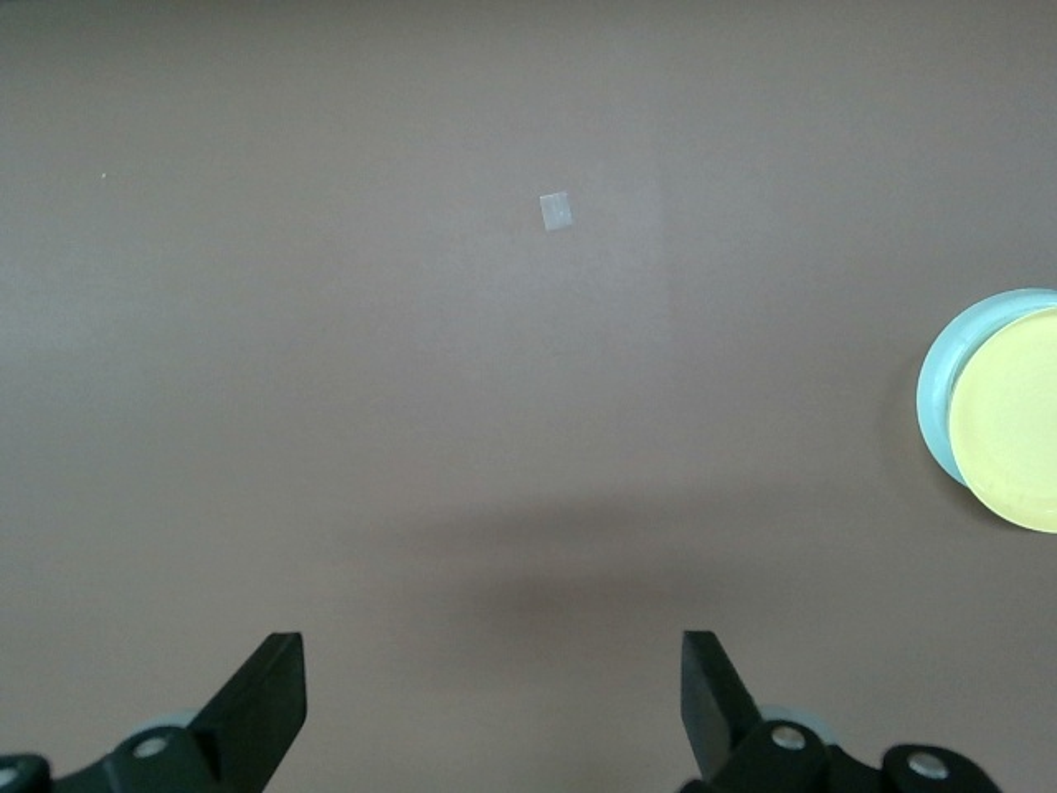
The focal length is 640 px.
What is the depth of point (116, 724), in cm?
62.8
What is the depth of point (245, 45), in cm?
55.4
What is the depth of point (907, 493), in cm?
55.2
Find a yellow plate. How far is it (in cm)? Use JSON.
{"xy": [1016, 422], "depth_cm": 51.0}
